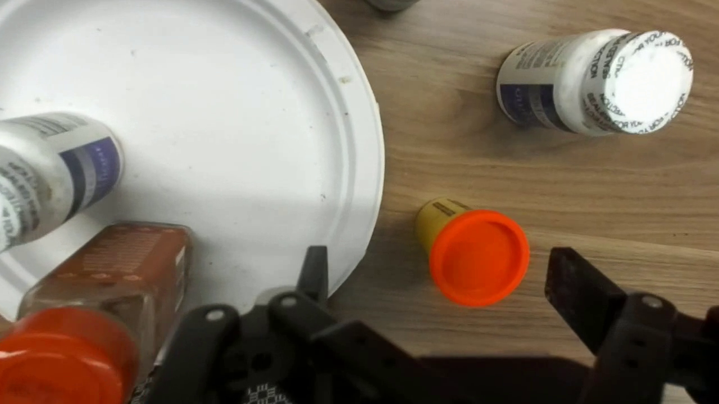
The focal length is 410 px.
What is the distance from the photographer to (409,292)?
0.267 m

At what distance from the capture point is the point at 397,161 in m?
0.241

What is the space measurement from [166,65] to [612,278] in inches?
12.29

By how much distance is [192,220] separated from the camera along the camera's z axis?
0.755 feet

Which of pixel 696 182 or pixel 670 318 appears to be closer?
pixel 670 318

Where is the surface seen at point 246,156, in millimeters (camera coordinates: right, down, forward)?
(-62, -27, 225)

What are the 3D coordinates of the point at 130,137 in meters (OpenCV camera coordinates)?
(-0.119, -0.035, 0.212)

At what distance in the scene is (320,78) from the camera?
0.689ft

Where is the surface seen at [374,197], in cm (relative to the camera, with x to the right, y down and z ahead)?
(0.7, -0.4, 22.5)

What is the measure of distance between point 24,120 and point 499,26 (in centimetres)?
22.9

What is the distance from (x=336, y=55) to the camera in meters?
0.199

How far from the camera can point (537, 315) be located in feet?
0.949

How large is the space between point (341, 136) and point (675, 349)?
0.534ft

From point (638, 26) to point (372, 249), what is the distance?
0.207 meters

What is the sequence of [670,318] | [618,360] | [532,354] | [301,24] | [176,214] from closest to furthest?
[618,360] < [670,318] < [301,24] < [176,214] < [532,354]

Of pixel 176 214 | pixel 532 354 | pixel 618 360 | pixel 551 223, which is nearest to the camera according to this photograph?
pixel 618 360

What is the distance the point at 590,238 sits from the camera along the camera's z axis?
27.8cm

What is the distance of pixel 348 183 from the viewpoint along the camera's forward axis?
8.94 inches

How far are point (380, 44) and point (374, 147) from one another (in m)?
0.056

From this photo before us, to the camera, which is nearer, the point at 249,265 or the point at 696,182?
the point at 249,265

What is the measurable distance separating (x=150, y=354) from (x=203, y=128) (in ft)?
0.375

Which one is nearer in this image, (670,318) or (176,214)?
(670,318)

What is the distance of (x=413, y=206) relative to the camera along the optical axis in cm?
25.1
